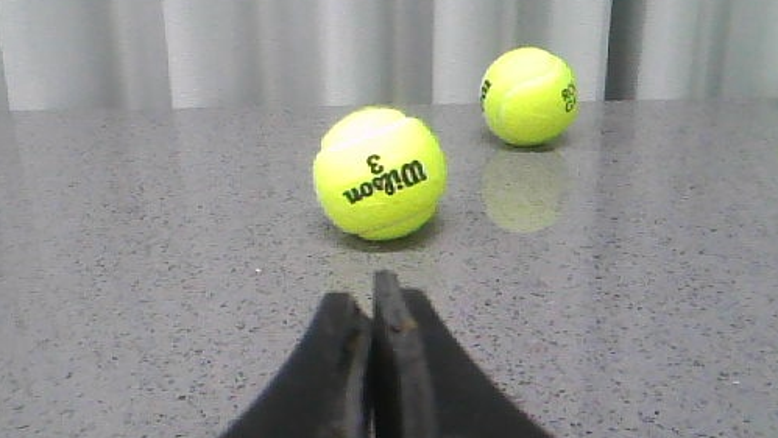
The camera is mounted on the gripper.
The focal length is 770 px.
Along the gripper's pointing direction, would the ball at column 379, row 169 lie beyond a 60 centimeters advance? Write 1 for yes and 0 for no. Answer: 0
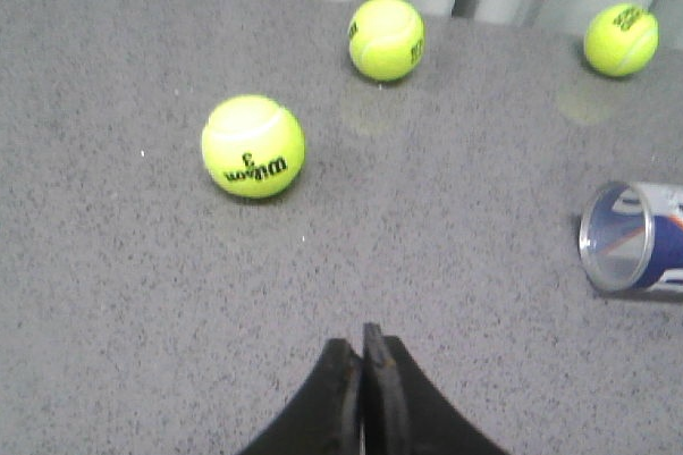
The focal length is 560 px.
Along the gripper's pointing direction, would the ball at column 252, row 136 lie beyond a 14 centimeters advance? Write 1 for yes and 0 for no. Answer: 1
